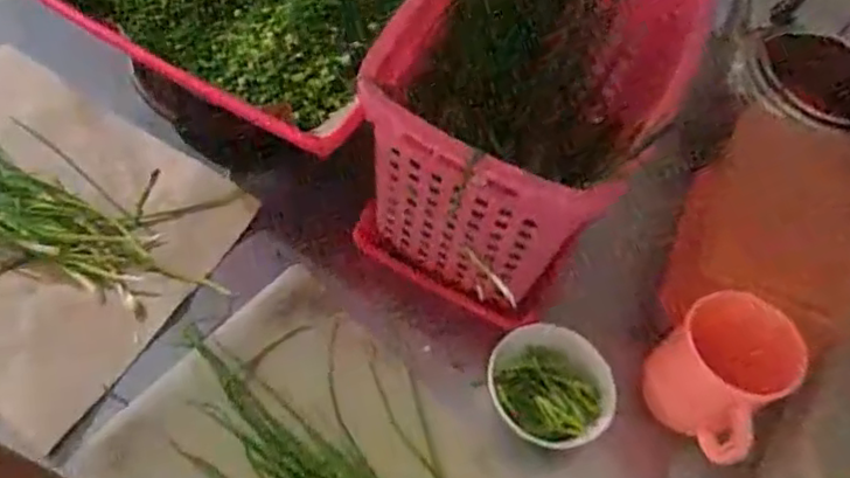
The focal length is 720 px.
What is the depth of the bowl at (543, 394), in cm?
56.1
